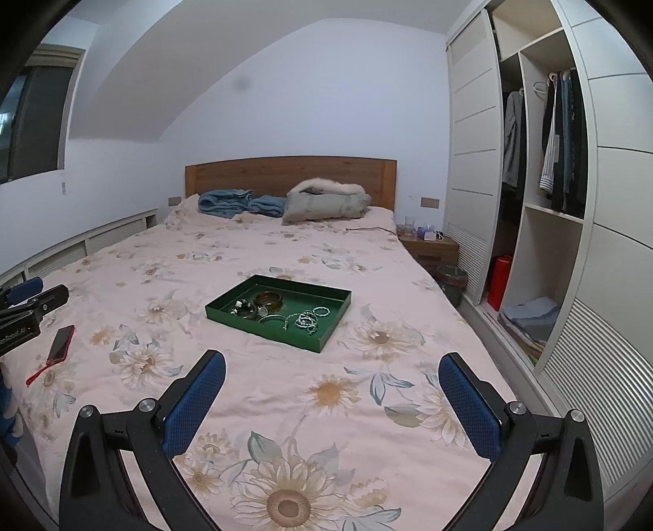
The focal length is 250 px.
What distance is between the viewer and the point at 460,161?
5.431ft

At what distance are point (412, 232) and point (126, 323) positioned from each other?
1907mm

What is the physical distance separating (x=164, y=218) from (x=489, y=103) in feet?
9.743

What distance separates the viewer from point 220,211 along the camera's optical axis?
165.8cm

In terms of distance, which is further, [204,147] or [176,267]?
[204,147]

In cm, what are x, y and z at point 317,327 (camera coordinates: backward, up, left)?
(-54.3, -10.8, 3.3)

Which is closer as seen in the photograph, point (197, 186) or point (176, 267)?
point (176, 267)

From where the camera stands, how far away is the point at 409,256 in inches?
42.14

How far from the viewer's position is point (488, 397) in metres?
0.069

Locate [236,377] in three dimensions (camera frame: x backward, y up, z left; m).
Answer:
(-0.389, -0.170, 0.165)

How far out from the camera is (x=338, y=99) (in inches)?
66.56

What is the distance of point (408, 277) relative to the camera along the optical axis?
827 mm

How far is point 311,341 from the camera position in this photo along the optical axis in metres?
0.462

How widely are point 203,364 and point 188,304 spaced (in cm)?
60.9

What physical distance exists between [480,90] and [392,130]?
82.5 centimetres

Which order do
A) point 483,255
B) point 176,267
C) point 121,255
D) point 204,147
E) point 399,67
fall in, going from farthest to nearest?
point 204,147, point 399,67, point 483,255, point 121,255, point 176,267

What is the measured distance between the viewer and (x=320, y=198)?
5.052ft

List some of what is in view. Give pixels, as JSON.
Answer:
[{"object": "red phone", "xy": [61, 339]}]
